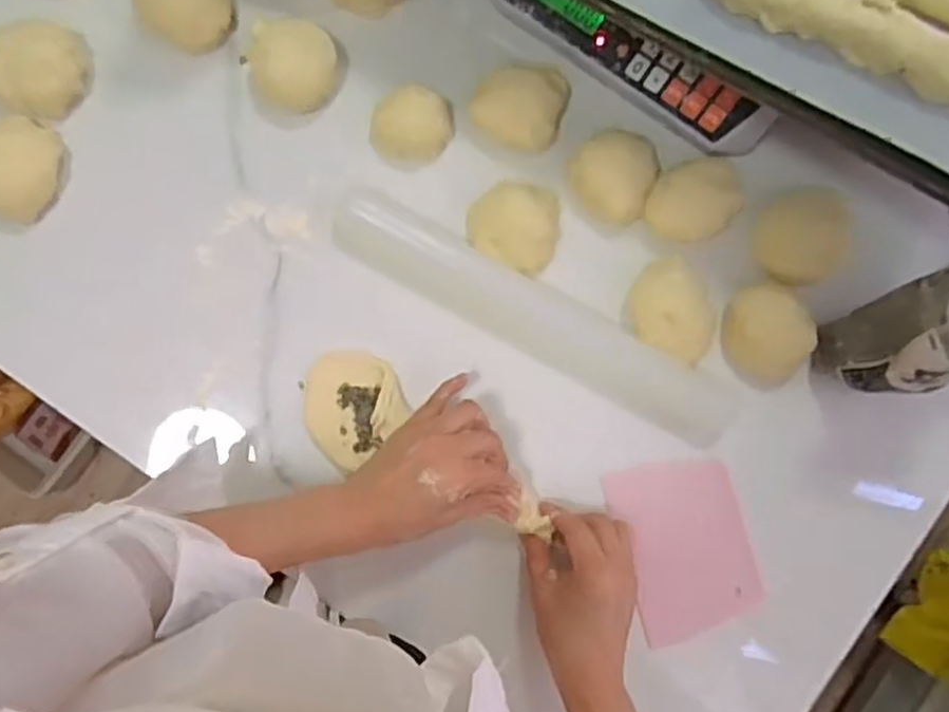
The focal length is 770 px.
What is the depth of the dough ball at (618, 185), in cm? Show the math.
Edge pixels: (613, 129), (613, 228)
Real size ≈ 7.3 cm
Apparent size = 228 - 129 = 99 px
Distance = focal length · real size / apparent size = 770 · 7.3 / 99 = 56.8 cm
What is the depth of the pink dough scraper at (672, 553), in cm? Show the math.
Edge pixels: (660, 461), (709, 629)
Real size ≈ 12.8 cm
Apparent size = √((709 - 660)² + (629 - 461)²) = 175 px
Distance = focal length · real size / apparent size = 770 · 12.8 / 175 = 56.3 cm
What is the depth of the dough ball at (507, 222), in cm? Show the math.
Edge pixels: (519, 181), (519, 273)
Real size ≈ 6.7 cm
Apparent size = 273 - 181 = 92 px
Distance = focal length · real size / apparent size = 770 · 6.7 / 92 = 56.1 cm
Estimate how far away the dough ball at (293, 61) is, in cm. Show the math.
Edge pixels: (246, 65), (341, 66)
Real size ≈ 6.9 cm
Apparent size = √((341 - 246)² + (66 - 65)²) = 95 px
Distance = focal length · real size / apparent size = 770 · 6.9 / 95 = 55.9 cm
